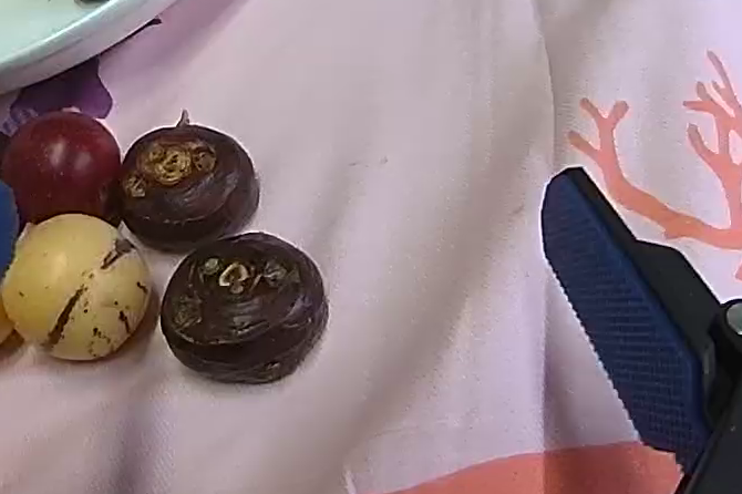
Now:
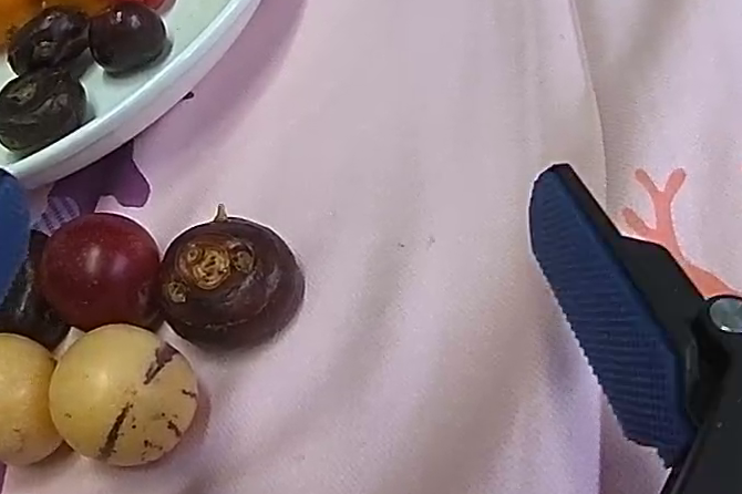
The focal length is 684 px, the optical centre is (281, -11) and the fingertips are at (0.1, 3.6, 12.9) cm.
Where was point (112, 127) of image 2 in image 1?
[79, 37]
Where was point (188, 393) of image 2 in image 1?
[142, 287]
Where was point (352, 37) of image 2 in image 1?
out of view
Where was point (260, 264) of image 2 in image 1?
[221, 165]
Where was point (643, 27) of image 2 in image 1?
out of view
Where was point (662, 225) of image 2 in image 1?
[605, 147]
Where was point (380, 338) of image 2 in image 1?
[332, 244]
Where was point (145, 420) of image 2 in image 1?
[98, 306]
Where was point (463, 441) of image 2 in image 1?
[413, 341]
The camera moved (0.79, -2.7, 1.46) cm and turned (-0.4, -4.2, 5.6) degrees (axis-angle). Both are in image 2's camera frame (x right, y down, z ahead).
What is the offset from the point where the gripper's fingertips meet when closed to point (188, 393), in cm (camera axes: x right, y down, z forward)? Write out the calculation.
Same point in image 1: (142, 287)
Lens distortion: too large to triangulate
Depth by eye: about 15.7 cm
Right of the camera: about -2.4 cm
Down from the camera: about 10.7 cm
Offset = (right, down, depth) - fingertips = (-2.4, 10.7, 15.7) - (0.1, 3.6, 12.9) = (-2.5, 7.1, 2.8) cm
Between the fingers? no
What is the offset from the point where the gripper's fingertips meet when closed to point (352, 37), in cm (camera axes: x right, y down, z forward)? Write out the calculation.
Same point in image 1: out of view, so can't triangulate
Depth by eye: about 26.8 cm
Right of the camera = (x - centre x) * depth / focal length = (352 - 281) * 26.8 / 684 = 2.8 cm
Down from the camera = (y - centre y) * depth / focal length = (37 - (-11)) * 26.8 / 684 = 1.9 cm
Offset = (right, down, depth) - fingertips = (2.8, 1.9, 26.8) - (0.1, 3.6, 12.9) = (2.7, -1.7, 13.9) cm
Between the fingers? no
